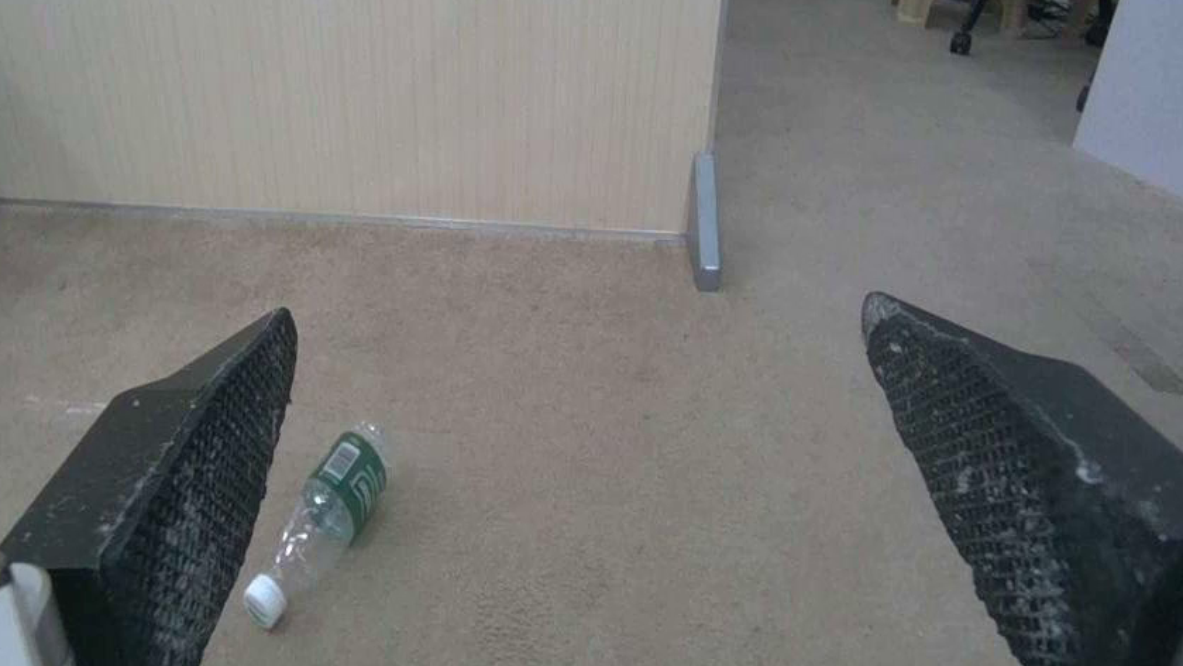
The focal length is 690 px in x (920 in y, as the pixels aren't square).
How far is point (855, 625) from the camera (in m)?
0.560
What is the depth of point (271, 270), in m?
1.001
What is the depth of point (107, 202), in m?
1.157
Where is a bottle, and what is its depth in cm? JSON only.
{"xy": [322, 519], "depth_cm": 61.2}
